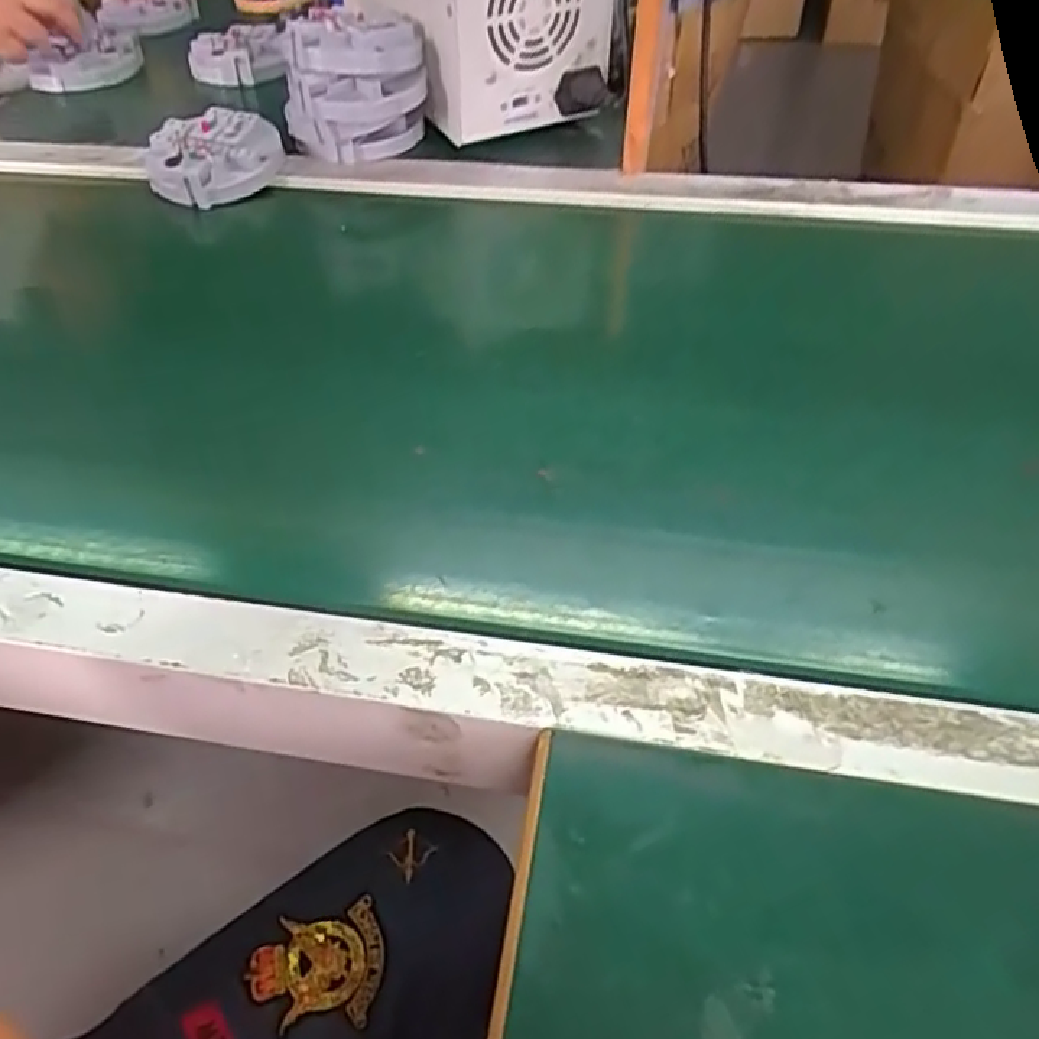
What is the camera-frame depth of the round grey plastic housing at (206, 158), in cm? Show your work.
Opposite edges: (144, 158), (285, 158)
Real size across the view ~ 11.0 cm
Apparent size = 285 - 144 = 141 px
Focal length ~ 860 px
Distance = focal length * real size / apparent size = 860 * 11.0 / 141 = 67.1 cm
